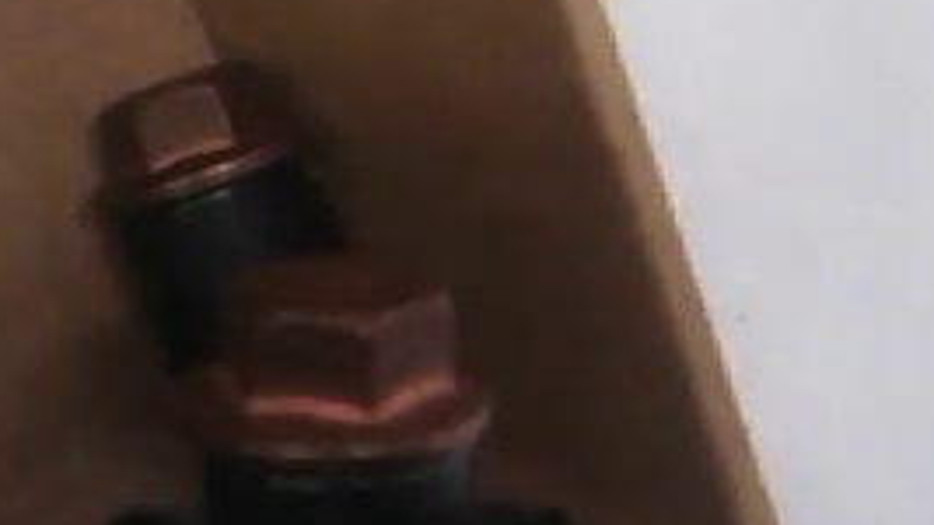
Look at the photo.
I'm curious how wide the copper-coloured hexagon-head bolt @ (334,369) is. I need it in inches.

0.6

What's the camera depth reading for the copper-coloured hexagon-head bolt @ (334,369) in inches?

4.1

